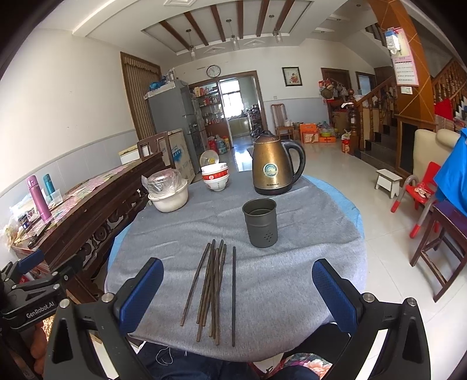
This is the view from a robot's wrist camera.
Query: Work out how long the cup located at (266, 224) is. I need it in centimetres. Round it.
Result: I make the cup located at (266, 224) about 12 cm.
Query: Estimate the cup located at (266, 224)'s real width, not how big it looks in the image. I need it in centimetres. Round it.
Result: About 7 cm, judging by the image.
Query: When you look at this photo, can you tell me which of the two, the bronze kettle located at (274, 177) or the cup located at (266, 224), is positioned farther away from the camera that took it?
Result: The bronze kettle is the farther one.
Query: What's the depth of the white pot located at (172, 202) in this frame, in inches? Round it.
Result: 27 in from the camera.
